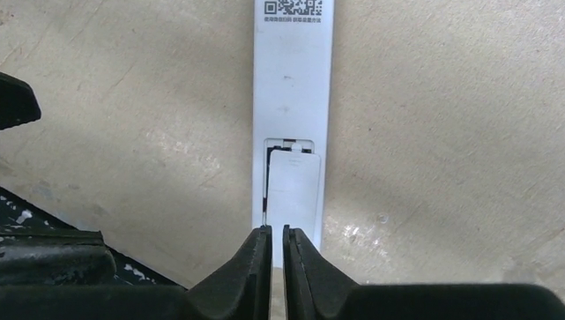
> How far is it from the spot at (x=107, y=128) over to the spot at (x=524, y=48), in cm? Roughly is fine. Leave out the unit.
22
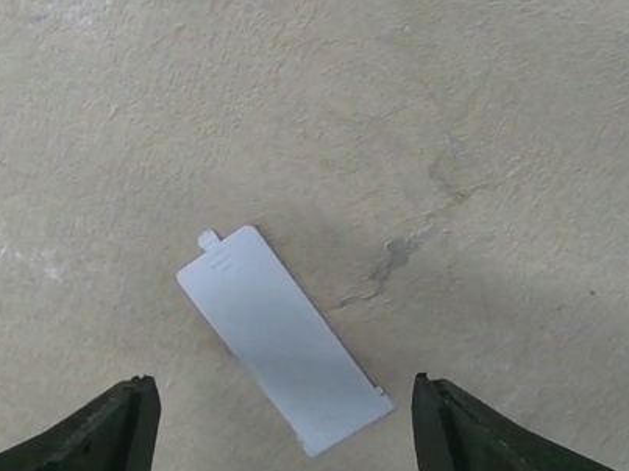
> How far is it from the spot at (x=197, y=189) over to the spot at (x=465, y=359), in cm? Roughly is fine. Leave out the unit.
8
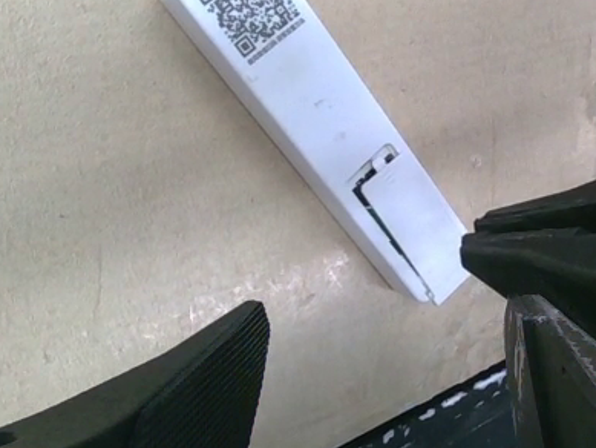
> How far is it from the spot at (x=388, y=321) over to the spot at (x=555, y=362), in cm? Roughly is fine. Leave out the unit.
16
